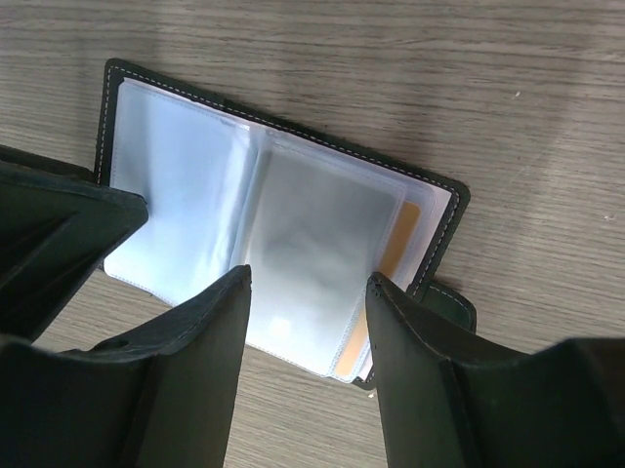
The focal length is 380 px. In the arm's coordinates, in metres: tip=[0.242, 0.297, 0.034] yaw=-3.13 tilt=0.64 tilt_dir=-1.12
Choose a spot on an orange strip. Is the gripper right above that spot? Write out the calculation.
Orange strip: at (408, 214)
Spot straight below the gripper: (313, 271)
Gap right in the picture ≈ 0.035 m
Gap up in the picture ≈ 0.027 m
Picture right, in the arm's axes = (cos(yaw), sin(yaw)) = (cos(-3.13), sin(-3.13)) = (-1.000, -0.012)
Picture up, in the arm's axes = (-sin(yaw), cos(yaw)) = (0.012, -1.000)
Move = gap right × picture right + gap up × picture up = 0.035 × (-1.000, -0.012) + 0.027 × (0.012, -1.000) = (-0.035, -0.027) m
Goal = tip + move = (0.242, 0.297) + (-0.035, -0.027) = (0.207, 0.270) m
Distance to move = √((-0.035)² + (-0.027)²) = 0.044 m
Lined up (within 0.02 m)? 0.044 ≥ 0.02, so no
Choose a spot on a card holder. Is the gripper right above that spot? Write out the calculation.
Card holder: at (241, 185)
Spot straight below the gripper: (313, 271)
Gap right in the picture ≈ -0.031 m
Gap up in the picture ≈ 0.034 m
Picture right, in the arm's axes = (cos(yaw), sin(yaw)) = (cos(-3.13), sin(-3.13)) = (-1.000, -0.012)
Picture up, in the arm's axes = (-sin(yaw), cos(yaw)) = (0.012, -1.000)
Move = gap right × picture right + gap up × picture up = -0.031 × (-1.000, -0.012) + 0.034 × (0.012, -1.000) = (0.031, -0.034) m
Goal = tip + move = (0.242, 0.297) + (0.031, -0.034) = (0.273, 0.263) m
Distance to move = √(0.031² + (-0.034)²) = 0.046 m
Lined up (within 0.02 m)? 0.046 ≥ 0.02, so no
